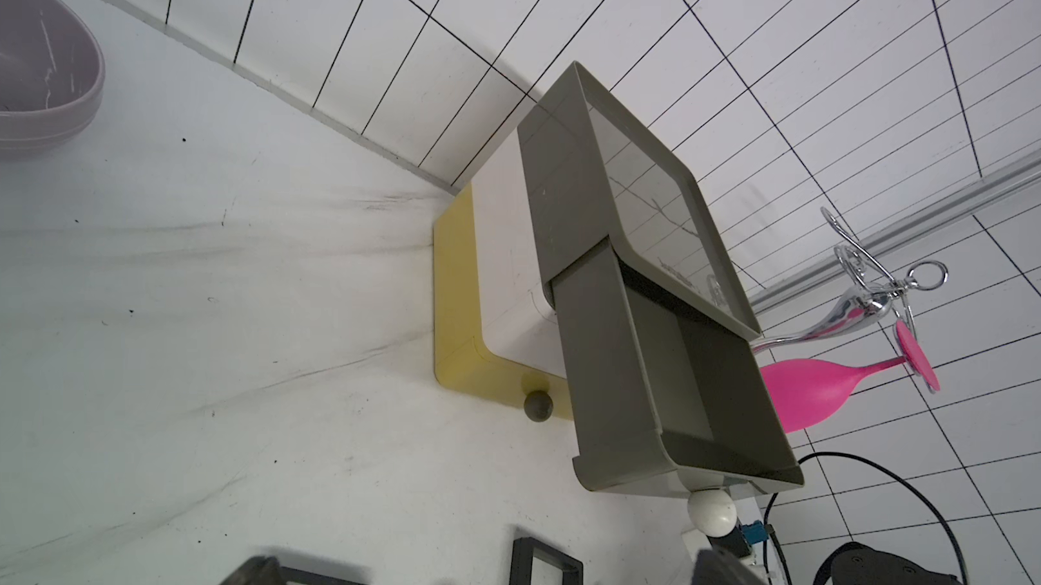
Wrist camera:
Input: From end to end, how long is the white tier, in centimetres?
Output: 19.1 cm
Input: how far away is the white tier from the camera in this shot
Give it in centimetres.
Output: 34.7 cm
